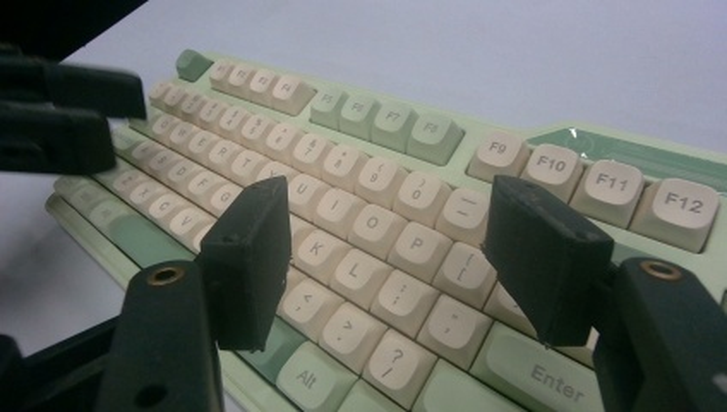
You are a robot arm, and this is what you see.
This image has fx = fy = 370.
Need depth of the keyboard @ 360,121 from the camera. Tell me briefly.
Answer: In camera coordinates, the keyboard @ 360,121 has a depth of 166mm.
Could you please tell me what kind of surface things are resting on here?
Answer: They are resting on a plain, pale surface with a slightly bluish-grey tint.
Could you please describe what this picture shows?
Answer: A pale green and cream computer keyboard lies on a light surface, with the dark jaws of a gripper open above it.
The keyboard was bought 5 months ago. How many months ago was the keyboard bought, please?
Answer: 5 months ago
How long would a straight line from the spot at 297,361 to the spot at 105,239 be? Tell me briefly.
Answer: Straight-line distance, the spot at 297,361 to the spot at 105,239: 129mm.
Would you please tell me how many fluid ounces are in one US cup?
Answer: There are 8 US fluid ounces in one US cup.
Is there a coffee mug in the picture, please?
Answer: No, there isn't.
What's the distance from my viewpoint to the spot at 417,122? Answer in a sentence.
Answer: The estimated depth of the spot at 417,122 from the camera is 154mm.
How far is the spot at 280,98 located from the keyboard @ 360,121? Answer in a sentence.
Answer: As the crow flies, the spot at 280,98 to the keyboard @ 360,121 is 52mm.
